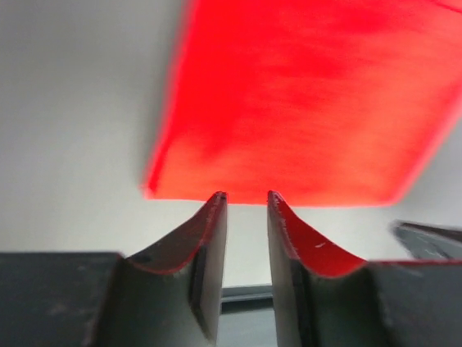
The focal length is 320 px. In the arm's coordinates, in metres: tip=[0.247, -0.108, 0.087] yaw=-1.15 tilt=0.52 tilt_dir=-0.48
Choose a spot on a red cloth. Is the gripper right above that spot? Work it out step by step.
Red cloth: at (322, 83)
Spot straight below the gripper: (198, 134)
Gap right in the image ≈ 0.087 m
Gap up in the image ≈ 0.025 m
Image right, in the arm's axes = (cos(yaw), sin(yaw)) = (cos(-1.15), sin(-1.15)) = (0.408, -0.913)
Image up, in the arm's axes = (-sin(yaw), cos(yaw)) = (0.913, 0.408)
Move = gap right × image right + gap up × image up = 0.087 × (0.408, -0.913) + 0.025 × (0.913, 0.408) = (0.058, -0.069) m
Target = tip + move = (0.247, -0.108) + (0.058, -0.069) = (0.305, -0.177) m
Distance to move = √(0.058² + (-0.069)²) = 0.090 m
Lined up (within 0.02 m)? 0.090 ≥ 0.02, so no
